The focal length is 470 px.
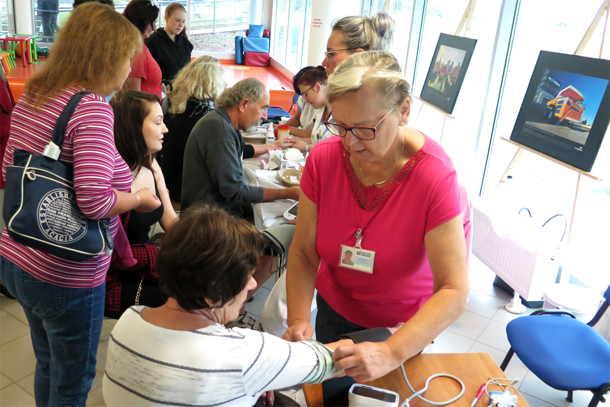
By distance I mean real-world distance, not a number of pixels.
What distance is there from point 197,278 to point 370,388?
508mm

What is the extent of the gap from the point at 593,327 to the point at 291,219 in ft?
6.11

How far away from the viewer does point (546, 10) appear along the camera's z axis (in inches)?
135

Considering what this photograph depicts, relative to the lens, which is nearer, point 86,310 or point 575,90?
point 86,310

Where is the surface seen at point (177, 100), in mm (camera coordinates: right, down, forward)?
(-1016, -818, 3750)

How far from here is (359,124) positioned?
1215 mm

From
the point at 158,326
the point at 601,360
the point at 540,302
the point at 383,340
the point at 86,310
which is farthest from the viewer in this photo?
the point at 540,302

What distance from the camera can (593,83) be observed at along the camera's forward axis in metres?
2.60

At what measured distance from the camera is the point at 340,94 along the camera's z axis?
1201 millimetres

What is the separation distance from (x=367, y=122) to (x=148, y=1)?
12.6 feet

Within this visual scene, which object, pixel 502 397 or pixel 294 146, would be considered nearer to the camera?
pixel 502 397

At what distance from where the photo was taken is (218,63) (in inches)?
151

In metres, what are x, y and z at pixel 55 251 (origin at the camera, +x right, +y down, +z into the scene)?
(-0.79, 0.15, 1.50)

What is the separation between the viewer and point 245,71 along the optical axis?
1231 cm

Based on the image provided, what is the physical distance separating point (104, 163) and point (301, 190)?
630mm

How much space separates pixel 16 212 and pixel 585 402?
2.76 m

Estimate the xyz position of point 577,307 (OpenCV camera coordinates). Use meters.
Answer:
(1.56, 0.59, 2.68)

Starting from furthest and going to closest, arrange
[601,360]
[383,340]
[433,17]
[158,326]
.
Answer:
1. [433,17]
2. [601,360]
3. [383,340]
4. [158,326]

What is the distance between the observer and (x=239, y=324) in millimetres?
2650

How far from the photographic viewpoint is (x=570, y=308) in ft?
8.82

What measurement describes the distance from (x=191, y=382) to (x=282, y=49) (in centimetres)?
1230

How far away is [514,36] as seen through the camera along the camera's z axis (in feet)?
12.3

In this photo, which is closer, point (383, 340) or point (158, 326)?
point (158, 326)
